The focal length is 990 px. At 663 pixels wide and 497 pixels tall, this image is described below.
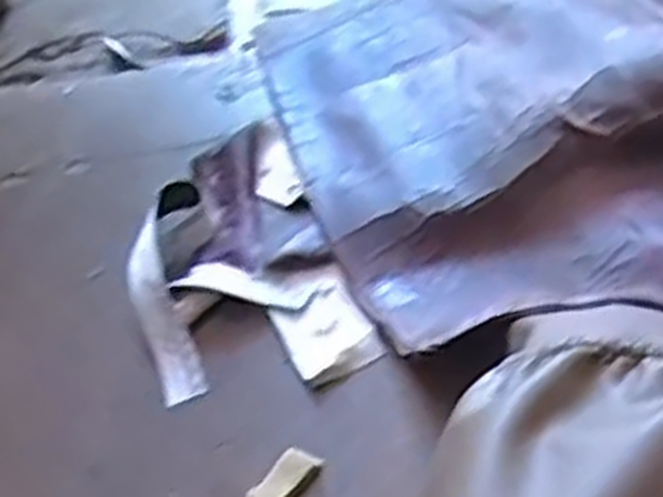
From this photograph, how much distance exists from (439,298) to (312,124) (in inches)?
8.27

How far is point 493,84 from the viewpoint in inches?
29.65

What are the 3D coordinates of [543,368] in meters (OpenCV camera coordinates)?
(0.116, 0.066, 0.535)

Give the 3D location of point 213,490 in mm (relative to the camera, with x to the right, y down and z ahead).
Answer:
(-71, 155, 667)

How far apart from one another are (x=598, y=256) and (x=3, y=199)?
47.4 cm

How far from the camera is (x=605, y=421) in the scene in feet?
1.624

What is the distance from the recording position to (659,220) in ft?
2.123

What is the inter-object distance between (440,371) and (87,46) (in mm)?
674

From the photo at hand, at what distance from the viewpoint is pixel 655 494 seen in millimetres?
461

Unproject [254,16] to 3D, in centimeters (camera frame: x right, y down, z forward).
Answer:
(-7.5, -24.8, 111.6)

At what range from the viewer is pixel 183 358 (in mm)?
725

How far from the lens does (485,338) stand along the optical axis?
0.644 m

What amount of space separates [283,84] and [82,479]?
34.9 cm

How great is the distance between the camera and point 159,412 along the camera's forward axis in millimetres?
714

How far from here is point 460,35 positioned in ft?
2.649

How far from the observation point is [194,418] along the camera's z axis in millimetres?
703

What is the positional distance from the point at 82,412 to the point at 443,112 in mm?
331
